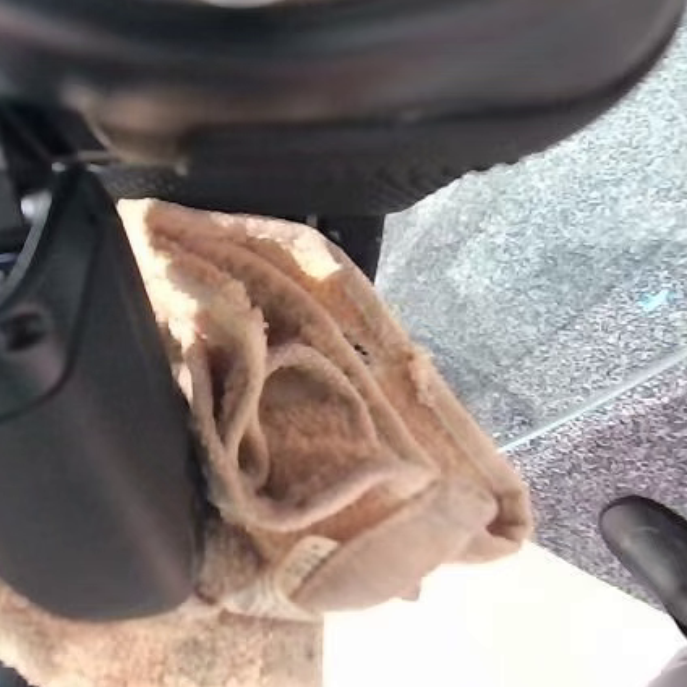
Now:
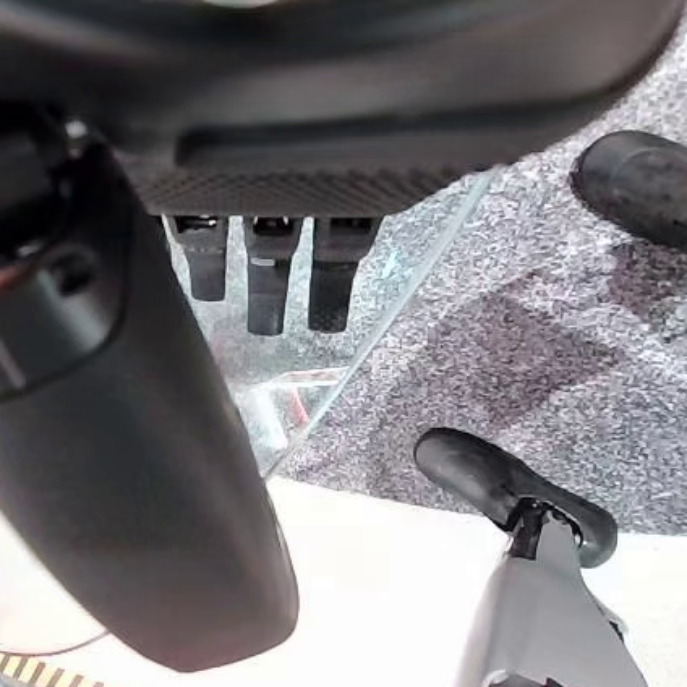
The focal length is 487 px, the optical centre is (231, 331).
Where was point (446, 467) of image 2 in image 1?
[636, 542]
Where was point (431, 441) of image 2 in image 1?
[628, 508]
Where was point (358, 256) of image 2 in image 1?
moved
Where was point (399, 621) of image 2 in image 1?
[509, 671]
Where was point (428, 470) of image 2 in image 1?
[612, 538]
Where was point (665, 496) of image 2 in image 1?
out of view
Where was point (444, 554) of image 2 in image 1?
[593, 630]
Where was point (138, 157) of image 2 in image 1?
on the gripper
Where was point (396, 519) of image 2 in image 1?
[548, 572]
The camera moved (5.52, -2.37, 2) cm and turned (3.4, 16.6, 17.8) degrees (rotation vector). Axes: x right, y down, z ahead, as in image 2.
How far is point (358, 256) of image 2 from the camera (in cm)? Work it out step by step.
Match in image 1: it moved, so can't triangulate
Estimated depth ≈ 14.7 cm
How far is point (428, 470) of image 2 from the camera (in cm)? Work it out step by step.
Match in image 1: (612, 538)
Lens distortion: small
With the camera's turn undone = (612, 538) rotated by (-3.4, -16.6, -17.8) degrees = (468, 445)
Shift in x = 468 − 428 = 40 px
Pixels from centre = 468 − 231 = 237 px
Depth = (focal length × move right − pixels from centre × move ahead) / shift = (487 × 5.52 − 237 × 2) / 40 = (2688.24 − 474) / 40 = 2214.24 / 40 = 55.4 cm
